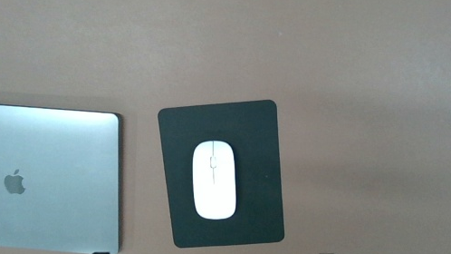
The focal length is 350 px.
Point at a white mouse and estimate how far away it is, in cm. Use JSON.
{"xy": [212, 164], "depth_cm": 47.8}
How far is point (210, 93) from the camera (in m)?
0.479
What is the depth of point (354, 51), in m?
0.464
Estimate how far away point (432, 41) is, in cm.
45.9
